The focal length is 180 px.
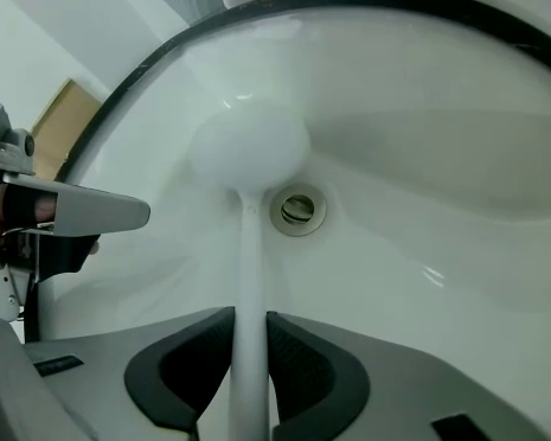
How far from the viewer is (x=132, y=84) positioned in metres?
0.161

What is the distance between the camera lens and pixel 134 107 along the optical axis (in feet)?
0.540

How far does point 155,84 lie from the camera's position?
16.9cm

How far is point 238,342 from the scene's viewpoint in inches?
3.56

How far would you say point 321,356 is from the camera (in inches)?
2.39

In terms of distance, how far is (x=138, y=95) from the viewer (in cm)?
17.1

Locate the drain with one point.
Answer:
[296,209]
